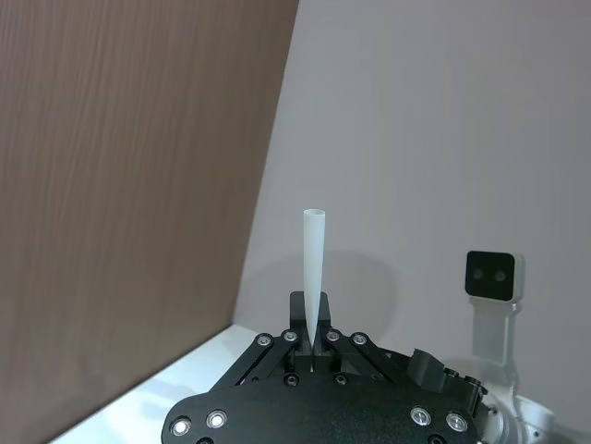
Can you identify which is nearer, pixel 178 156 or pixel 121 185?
pixel 121 185

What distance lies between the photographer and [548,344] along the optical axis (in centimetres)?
64.2

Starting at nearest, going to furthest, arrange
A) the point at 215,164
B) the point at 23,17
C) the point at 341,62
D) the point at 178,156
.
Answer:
the point at 23,17
the point at 178,156
the point at 215,164
the point at 341,62

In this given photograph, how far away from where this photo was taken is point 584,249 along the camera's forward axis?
611 millimetres

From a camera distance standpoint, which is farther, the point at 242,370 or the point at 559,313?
the point at 559,313

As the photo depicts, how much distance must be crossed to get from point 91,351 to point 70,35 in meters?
0.350

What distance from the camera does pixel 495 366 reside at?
316mm

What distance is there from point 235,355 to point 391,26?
69.7cm

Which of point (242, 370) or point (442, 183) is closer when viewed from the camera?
point (242, 370)

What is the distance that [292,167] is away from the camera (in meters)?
0.766

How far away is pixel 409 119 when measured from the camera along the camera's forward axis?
684mm

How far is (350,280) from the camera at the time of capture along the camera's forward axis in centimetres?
75.2

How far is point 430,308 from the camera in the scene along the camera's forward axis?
0.707 meters

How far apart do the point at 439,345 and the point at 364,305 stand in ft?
0.530

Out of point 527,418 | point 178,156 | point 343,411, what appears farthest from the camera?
point 178,156

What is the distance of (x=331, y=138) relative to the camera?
2.408ft

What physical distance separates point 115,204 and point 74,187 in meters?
0.061

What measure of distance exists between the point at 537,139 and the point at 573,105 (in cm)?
7.1

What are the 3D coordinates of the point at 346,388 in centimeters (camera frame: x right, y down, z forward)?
(1.9, 6.1, 13.4)

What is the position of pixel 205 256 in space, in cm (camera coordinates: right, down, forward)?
(-15.9, 5.8, 64.8)

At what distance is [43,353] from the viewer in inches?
14.88

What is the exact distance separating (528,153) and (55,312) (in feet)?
2.413

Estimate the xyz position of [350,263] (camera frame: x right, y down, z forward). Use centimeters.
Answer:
(11.5, 8.1, 74.8)
